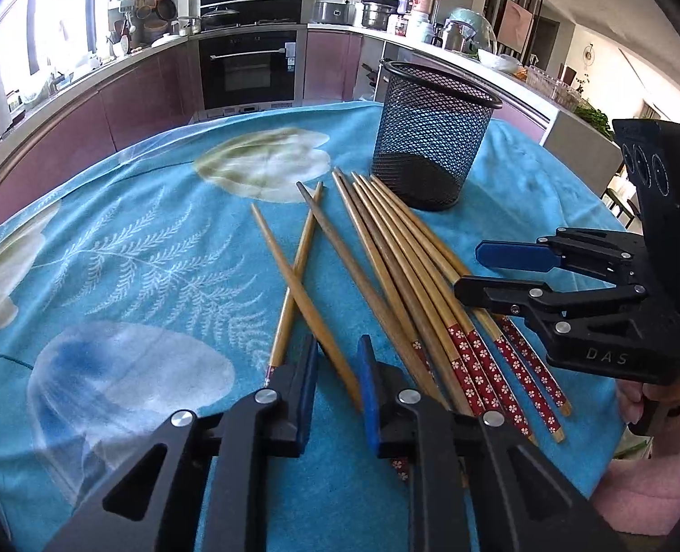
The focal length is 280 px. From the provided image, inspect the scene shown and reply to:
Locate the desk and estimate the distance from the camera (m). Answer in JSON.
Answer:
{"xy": [153, 262], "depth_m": 0.148}

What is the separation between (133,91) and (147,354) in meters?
1.325

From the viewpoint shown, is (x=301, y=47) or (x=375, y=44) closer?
(x=375, y=44)

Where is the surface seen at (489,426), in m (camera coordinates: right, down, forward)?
(0.043, 0.043, 0.063)

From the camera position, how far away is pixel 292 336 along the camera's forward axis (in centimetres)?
13.3

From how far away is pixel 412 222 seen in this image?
0.185 metres

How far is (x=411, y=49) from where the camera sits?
37.31 inches

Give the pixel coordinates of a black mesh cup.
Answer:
(433, 136)

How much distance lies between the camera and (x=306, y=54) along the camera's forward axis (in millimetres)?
1635

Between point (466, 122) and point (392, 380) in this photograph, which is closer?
point (392, 380)

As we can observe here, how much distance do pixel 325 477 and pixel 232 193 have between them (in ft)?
0.630

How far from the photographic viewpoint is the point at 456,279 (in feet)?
0.518

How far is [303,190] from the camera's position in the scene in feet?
0.651

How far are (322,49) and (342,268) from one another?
90.09 inches

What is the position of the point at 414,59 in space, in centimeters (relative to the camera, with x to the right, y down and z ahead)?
(34.6, -99.0, 94.9)

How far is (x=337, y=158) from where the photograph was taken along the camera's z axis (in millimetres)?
236

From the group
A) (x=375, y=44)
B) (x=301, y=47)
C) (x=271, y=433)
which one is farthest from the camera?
(x=301, y=47)

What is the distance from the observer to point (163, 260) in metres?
0.149
